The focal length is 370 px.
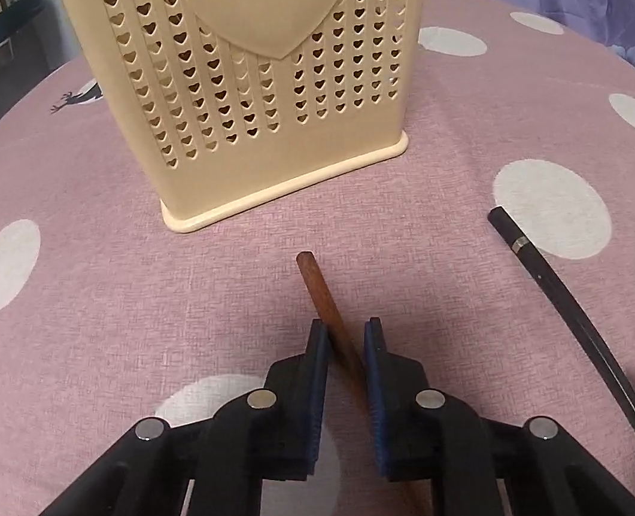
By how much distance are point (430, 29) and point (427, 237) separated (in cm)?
25.7

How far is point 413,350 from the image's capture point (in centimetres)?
12.7

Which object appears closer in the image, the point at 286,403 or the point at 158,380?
the point at 286,403

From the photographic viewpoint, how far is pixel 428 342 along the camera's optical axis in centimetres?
12.9

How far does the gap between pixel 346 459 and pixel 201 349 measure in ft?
0.220

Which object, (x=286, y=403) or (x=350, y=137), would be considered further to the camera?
(x=350, y=137)

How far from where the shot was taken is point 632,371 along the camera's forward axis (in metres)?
0.106

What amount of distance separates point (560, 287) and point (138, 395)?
176 millimetres

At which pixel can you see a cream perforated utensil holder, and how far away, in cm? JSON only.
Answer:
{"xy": [244, 33], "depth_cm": 10.5}

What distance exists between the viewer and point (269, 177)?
0.546 feet

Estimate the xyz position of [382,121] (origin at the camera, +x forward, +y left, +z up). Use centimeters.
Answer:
(16.6, -3.1, 6.5)

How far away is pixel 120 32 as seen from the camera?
8.7 cm

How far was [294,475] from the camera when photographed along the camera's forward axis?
0.070m

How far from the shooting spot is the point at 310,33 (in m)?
0.115

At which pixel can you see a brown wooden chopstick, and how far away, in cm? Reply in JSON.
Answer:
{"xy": [325, 299], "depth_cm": 14.0}

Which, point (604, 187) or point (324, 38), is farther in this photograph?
point (604, 187)

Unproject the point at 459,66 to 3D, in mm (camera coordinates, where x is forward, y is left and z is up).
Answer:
(244, -110, 150)

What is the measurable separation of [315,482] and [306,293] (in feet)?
0.237

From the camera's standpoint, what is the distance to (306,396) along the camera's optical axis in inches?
3.37
